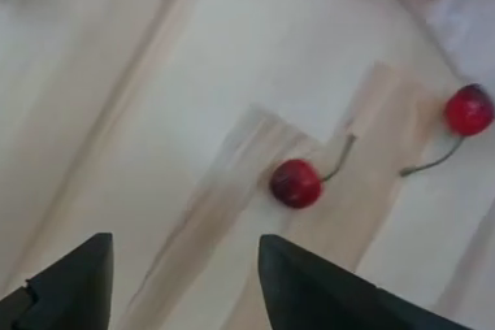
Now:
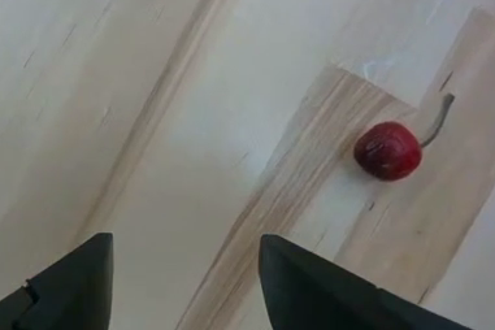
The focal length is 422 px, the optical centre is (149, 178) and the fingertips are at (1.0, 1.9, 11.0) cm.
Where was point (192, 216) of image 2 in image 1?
[134, 227]
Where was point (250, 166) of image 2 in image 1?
[183, 189]
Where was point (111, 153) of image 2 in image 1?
[63, 168]
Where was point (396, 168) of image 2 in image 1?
[303, 198]
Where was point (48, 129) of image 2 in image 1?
[7, 144]
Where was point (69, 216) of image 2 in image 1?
[27, 219]
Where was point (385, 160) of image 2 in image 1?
[293, 192]
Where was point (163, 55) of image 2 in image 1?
[106, 89]
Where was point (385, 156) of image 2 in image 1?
[292, 189]
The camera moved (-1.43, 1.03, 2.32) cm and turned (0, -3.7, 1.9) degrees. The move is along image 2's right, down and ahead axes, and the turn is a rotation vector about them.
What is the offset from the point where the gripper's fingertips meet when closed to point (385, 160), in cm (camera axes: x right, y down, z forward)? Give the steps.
Match in image 1: (293, 192)
Lens distortion: small
Without the rotation = (293, 192) rotated by (0, 3.7, -1.9) degrees = (325, 187)
Disparity in x = 325 − 385 = -60 px
Pixels from centre = 325 − 149 = 176 px
Depth = (focal length × move right − pixels from centre × move ahead) / disparity = (422 × (-1.43) − 176 × 2.32) / (-60) = (-603.46 − 408.32) / (-60) = -1011.78 / (-60) = 16.9 cm
Right of the camera = (x − centre x) × depth / focal length = (385 − 149) × 16.9 / 422 = 9.5 cm
Down from the camera = (y − centre y) × depth / focal length = (160 − 178) × 16.9 / 422 = -0.7 cm
Offset = (right, down, depth) − fingertips = (9.5, -0.7, 16.9) − (1.0, 1.9, 11.0) = (8.5, -2.6, 5.9) cm
Between the fingers? no
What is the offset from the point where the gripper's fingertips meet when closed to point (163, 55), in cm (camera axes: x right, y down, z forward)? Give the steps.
Match in image 1: (106, 89)
Lens distortion: small
Without the rotation = (106, 89) rotated by (0, 3.7, -1.9) degrees = (130, 90)
Disparity in y = 90 − 55 = 35 px
Pixels from centre = 90 − 178 = -88 px
Depth = (focal length × move down − pixels from centre × move ahead) / disparity = (422 × 1.03 − (-88) × 2.32) / 35 = (434.66 − (-204.16)) / 35 = 638.82 / 35 = 18.3 cm
Right of the camera = (x − centre x) × depth / focal length = (163 − 149) × 18.3 / 422 = 0.6 cm
Down from the camera = (y − centre y) × depth / focal length = (55 − 178) × 18.3 / 422 = -5.3 cm
Offset = (right, down, depth) − fingertips = (0.6, -5.3, 18.3) − (1.0, 1.9, 11.0) = (-0.4, -7.2, 7.3) cm
Between the fingers? no
